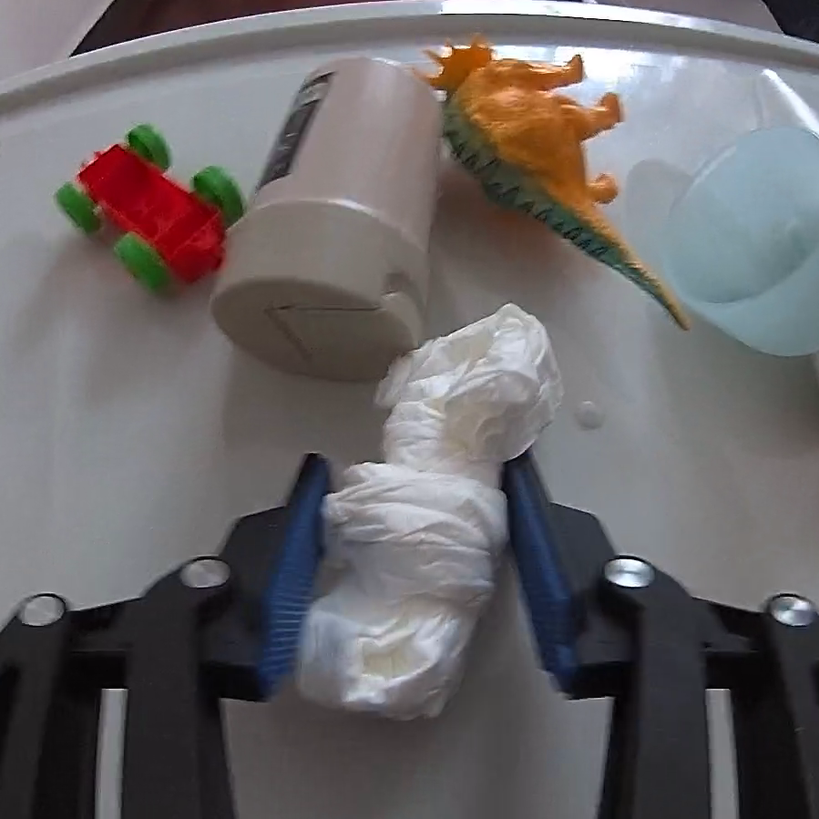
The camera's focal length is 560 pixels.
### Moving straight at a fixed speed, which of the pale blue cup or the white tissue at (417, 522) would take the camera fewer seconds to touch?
The white tissue

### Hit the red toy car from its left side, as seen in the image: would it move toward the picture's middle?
Yes

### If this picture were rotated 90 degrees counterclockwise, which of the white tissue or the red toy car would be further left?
The red toy car

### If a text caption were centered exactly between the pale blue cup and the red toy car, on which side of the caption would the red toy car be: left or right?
Left

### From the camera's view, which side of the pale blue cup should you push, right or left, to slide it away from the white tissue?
Left

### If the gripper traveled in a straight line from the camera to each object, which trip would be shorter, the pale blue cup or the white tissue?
The white tissue

